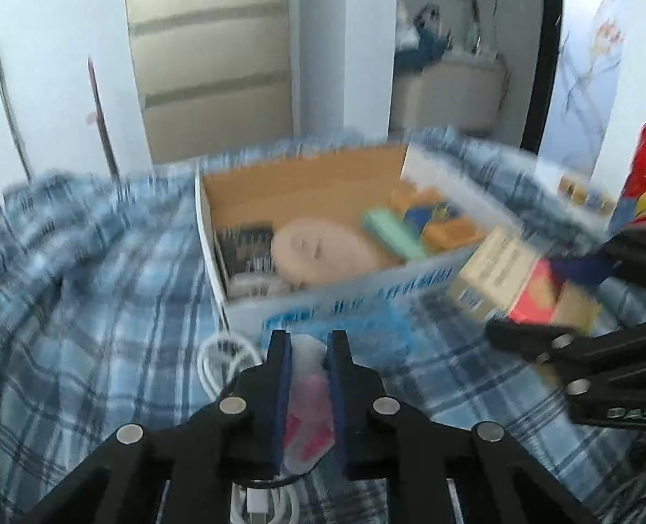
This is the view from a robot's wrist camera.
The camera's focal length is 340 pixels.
What distance is point <343, 191> from the camera at?
35.3 cm.
Point <461, 100> to point <437, 148>, how far?
140.0 cm.
Is point <461, 100> set back farther from the camera than point <437, 148>? True or false?
True.
dist point <129, 400> to point <579, 204>?
54.4 cm.
In terms of distance to the camera, which is greater: point <579, 204> or point <129, 400>?
Point <579, 204>.
How far is it from point <382, 219> over to point <343, 191>?
7.5 cm.
Determine whether point <382, 219> is located at a distance greater than 20 cm from the camera. True or false?
True.
